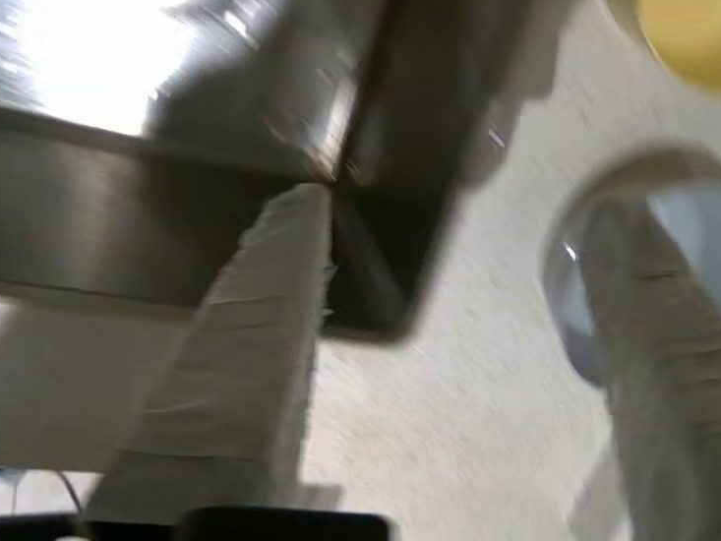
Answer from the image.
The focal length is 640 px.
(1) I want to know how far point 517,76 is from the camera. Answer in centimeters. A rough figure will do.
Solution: The camera is 31 cm from point 517,76.
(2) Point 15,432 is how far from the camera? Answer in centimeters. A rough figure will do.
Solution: Point 15,432 sits about 33 cm away.
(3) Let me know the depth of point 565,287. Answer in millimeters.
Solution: Depth: 360 mm.
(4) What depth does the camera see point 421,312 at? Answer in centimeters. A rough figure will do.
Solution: 35 cm from the camera.
